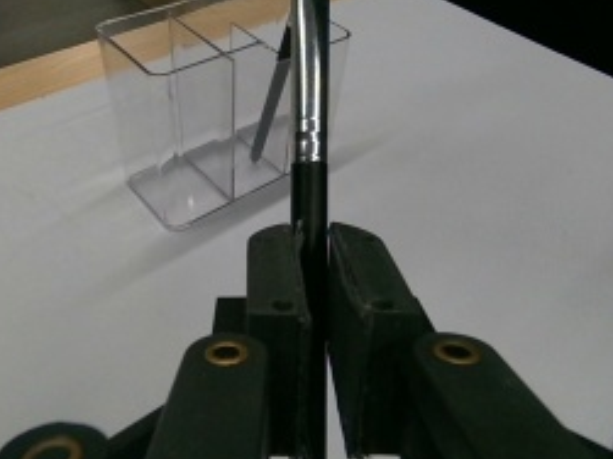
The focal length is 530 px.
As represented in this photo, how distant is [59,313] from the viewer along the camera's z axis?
0.839 ft

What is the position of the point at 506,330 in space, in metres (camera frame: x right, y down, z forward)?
(0.101, 0.052, 0.279)

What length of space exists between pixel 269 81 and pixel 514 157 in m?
0.19

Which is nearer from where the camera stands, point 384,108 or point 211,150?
point 211,150

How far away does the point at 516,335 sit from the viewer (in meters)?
0.28

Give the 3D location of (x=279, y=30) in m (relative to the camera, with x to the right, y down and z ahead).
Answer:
(-0.018, -0.125, 0.334)

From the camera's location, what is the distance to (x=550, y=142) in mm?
397

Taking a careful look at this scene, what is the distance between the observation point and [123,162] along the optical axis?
0.31m

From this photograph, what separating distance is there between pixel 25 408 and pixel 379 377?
0.21m

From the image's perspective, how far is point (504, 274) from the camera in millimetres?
306

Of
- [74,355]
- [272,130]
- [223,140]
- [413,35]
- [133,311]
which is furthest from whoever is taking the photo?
[413,35]

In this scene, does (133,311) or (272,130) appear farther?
(272,130)

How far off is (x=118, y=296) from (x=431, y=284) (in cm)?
16.7

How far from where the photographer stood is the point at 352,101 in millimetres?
413

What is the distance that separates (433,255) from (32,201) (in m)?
0.24

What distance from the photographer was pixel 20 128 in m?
0.35

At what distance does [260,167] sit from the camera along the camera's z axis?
319mm

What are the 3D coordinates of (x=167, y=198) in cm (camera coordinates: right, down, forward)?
(-7.6, -1.7, 28.3)

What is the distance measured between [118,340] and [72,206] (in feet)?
0.34

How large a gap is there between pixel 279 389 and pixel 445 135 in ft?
1.14

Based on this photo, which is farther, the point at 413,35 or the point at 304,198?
the point at 413,35

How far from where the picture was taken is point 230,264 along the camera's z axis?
28.9 cm

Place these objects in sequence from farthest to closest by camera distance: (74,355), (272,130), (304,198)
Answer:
1. (272,130)
2. (74,355)
3. (304,198)
